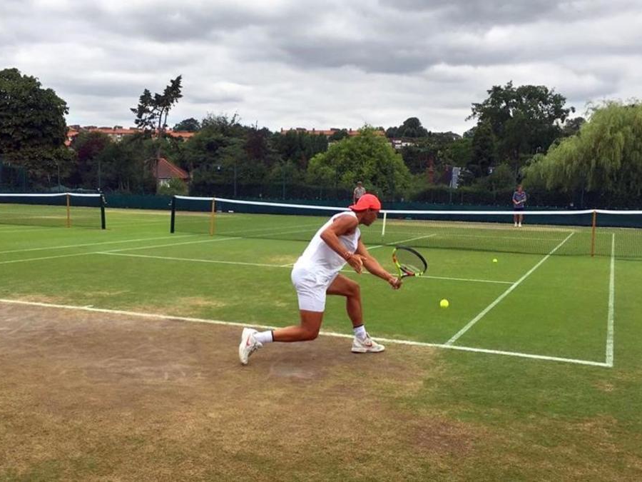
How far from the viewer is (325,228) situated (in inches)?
247

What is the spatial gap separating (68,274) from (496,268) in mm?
8704

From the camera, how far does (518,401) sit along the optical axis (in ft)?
18.2

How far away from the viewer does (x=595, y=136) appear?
37.7 metres

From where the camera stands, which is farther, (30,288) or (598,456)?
(30,288)

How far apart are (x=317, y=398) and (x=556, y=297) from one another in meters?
6.51

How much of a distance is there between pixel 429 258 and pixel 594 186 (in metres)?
24.4

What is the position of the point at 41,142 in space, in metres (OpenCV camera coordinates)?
(-25.07, -8.81, 60.85)

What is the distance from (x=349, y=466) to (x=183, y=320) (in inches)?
181

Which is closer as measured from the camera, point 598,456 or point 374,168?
point 598,456

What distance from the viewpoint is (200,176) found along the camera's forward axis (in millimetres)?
45696

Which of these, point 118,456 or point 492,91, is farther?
point 492,91

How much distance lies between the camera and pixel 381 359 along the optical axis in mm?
6805

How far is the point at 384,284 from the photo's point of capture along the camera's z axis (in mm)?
11816

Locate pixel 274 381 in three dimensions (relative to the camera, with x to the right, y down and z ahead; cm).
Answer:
(-41, 122, 597)

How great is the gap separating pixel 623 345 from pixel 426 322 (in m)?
2.24

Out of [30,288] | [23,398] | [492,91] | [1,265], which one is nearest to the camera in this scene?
[23,398]

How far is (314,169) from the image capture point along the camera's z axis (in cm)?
6248

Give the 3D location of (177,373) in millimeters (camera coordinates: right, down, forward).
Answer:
(-1287, 1188, 6125)

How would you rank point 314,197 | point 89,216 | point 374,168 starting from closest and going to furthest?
point 89,216
point 314,197
point 374,168

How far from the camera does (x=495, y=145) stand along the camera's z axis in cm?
7656

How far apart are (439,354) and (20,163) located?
5826 cm

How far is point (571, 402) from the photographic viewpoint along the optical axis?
18.3ft
